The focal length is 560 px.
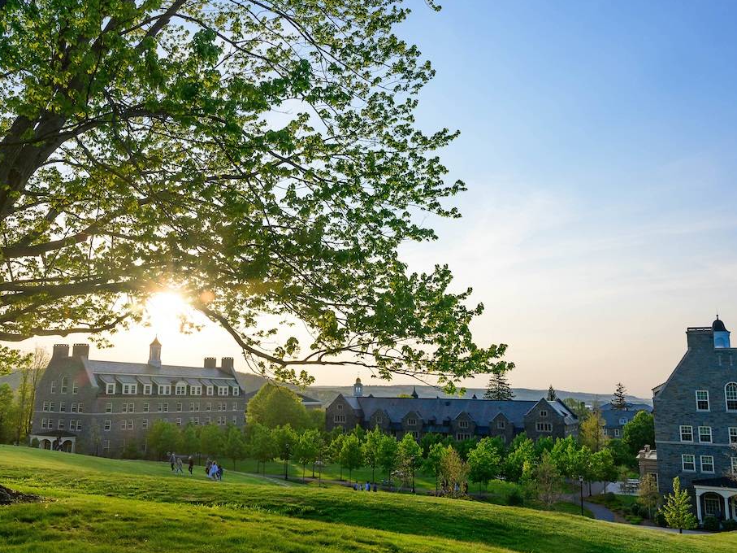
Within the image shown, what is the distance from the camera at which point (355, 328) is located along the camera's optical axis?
9.83m

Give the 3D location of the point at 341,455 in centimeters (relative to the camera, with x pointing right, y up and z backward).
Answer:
(-291, -1882, -5836)

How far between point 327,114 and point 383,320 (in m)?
4.31

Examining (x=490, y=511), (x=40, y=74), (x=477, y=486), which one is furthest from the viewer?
(x=477, y=486)

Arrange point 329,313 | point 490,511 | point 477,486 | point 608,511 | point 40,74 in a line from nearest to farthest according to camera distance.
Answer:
point 40,74
point 329,313
point 490,511
point 608,511
point 477,486

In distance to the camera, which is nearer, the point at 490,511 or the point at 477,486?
the point at 490,511

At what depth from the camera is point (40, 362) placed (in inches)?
2915

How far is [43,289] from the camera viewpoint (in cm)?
1069

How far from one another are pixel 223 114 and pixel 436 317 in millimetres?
4814

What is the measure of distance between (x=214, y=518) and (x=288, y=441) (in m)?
52.0

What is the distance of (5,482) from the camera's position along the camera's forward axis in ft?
55.1

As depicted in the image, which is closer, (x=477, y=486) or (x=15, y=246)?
(x=15, y=246)

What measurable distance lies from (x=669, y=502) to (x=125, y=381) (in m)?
59.9

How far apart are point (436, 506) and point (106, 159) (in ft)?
57.0

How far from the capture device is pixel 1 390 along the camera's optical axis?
69.5m

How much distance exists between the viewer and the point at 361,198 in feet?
34.2

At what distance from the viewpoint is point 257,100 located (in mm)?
8551

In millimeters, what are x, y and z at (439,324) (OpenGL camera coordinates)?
(1204, -826, -9798)

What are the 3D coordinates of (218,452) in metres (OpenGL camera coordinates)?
(-17.57, -20.49, -63.60)

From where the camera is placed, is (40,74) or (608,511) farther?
(608,511)

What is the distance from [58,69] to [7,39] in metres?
1.20

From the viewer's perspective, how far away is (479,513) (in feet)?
68.8

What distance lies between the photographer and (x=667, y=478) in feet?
165
